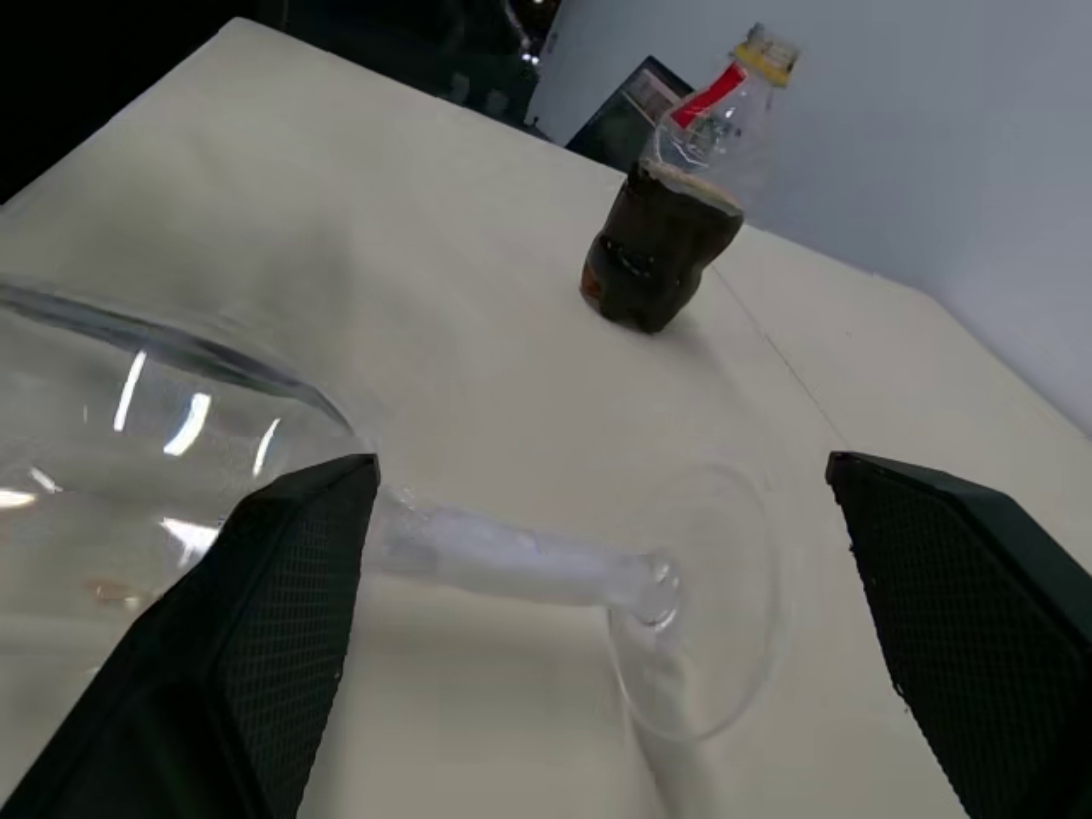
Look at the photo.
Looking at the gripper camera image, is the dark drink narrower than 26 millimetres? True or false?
False
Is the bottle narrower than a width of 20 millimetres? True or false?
False
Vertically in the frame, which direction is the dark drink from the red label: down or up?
Down
